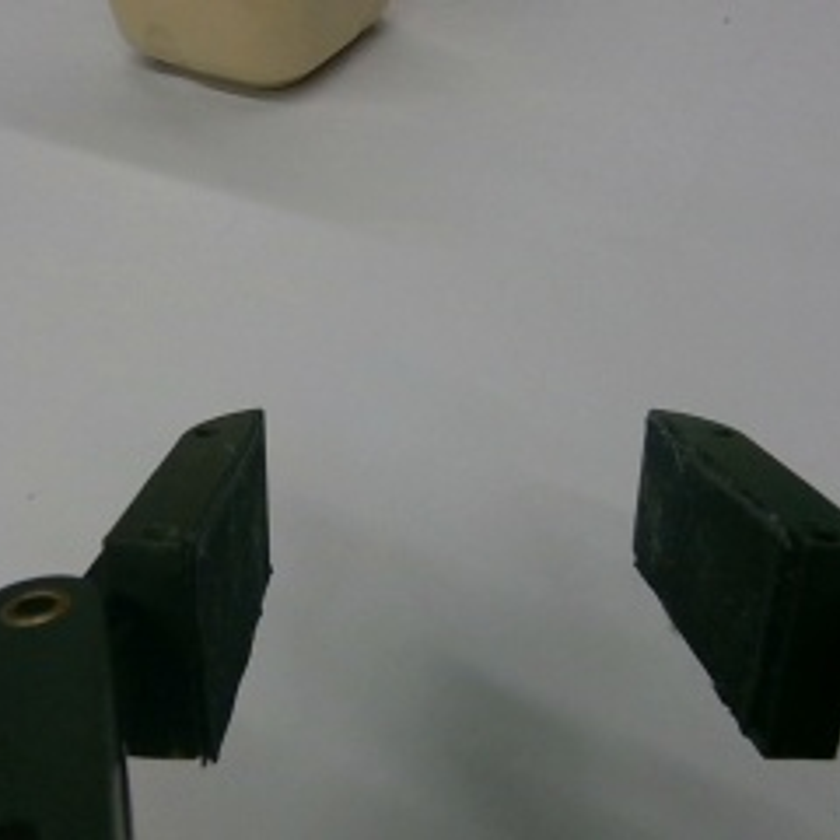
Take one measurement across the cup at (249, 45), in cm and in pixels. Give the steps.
True size ≈ 7.6 cm
Edge pixels: (131, 45), (351, 45)
Apparent size = 351 - 131 = 220 px
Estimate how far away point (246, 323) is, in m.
0.183
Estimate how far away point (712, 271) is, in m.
0.188
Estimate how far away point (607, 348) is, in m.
0.172
